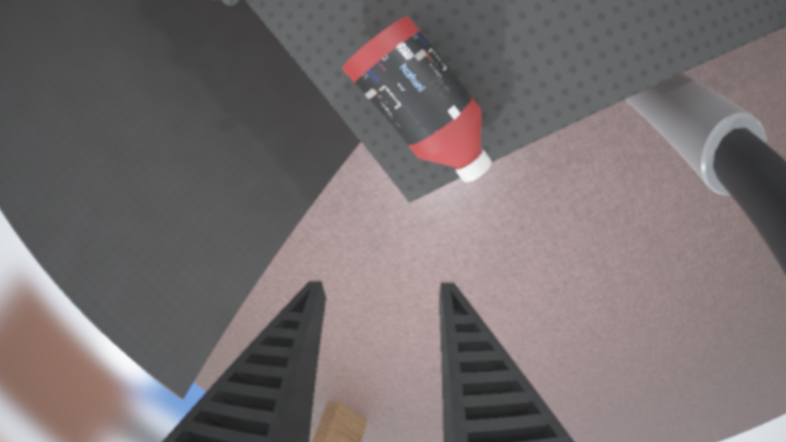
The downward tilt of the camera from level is 51°.
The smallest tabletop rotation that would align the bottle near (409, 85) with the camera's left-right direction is 49°.
